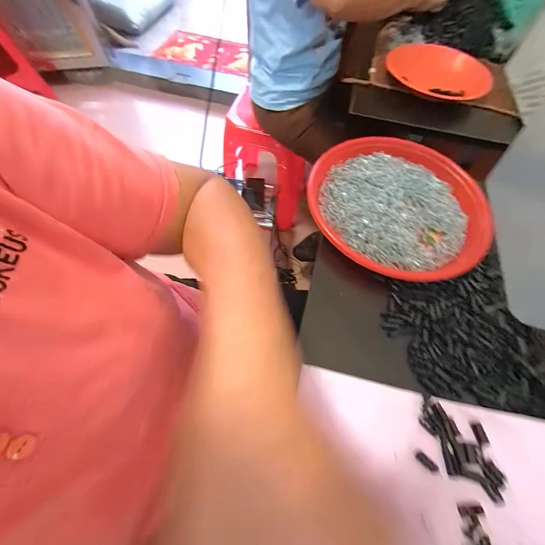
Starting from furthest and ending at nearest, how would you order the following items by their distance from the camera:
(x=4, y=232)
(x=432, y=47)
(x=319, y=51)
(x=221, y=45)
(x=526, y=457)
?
(x=221, y=45) → (x=319, y=51) → (x=432, y=47) → (x=526, y=457) → (x=4, y=232)

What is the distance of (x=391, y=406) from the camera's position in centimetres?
25.6

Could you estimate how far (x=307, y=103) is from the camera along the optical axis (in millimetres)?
747

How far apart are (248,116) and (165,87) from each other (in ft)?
3.865

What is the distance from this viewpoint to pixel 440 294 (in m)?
0.296

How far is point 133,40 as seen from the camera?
200.2cm

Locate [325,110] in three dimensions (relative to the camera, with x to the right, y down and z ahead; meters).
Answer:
(0.155, -0.470, 0.727)

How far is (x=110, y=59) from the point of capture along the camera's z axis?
67.41 inches

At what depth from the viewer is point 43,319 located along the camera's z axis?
146mm

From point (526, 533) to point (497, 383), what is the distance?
0.114 m

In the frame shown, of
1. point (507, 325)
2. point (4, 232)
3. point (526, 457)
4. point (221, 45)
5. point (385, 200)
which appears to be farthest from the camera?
point (221, 45)

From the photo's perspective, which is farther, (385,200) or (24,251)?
(385,200)

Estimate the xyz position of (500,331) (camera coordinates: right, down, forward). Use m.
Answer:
(0.252, 0.065, 0.277)

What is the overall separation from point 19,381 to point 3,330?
31 mm

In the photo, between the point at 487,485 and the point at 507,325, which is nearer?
the point at 487,485

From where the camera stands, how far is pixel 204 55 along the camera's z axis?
206.5 centimetres

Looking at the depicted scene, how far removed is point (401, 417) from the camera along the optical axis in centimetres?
25.1

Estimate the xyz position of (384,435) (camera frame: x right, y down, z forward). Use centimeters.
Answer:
(11.0, 15.9, 24.4)

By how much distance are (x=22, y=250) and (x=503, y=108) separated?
2.449 ft

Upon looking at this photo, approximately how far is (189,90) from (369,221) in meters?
1.895

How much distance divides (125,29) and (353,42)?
7.339 feet

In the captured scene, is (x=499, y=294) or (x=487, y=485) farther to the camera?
(x=499, y=294)

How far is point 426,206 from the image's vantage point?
0.360 metres
